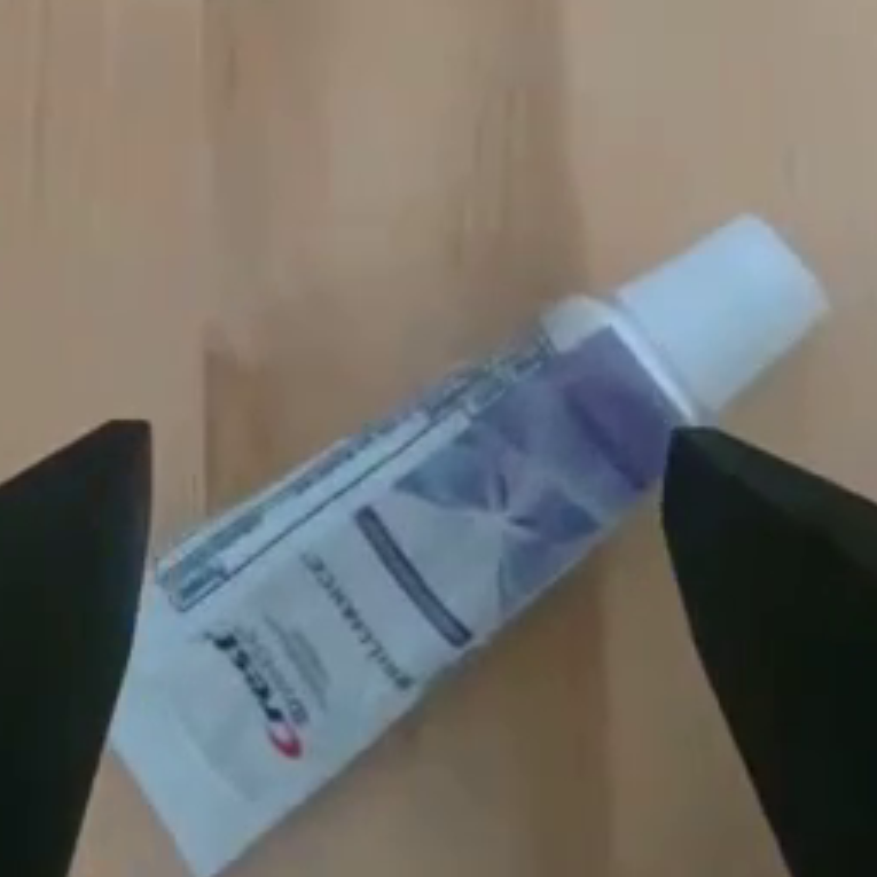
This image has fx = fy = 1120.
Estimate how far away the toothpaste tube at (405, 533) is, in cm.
13.3
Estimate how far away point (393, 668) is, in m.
0.127
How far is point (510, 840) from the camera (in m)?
0.131
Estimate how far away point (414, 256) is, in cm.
14.9
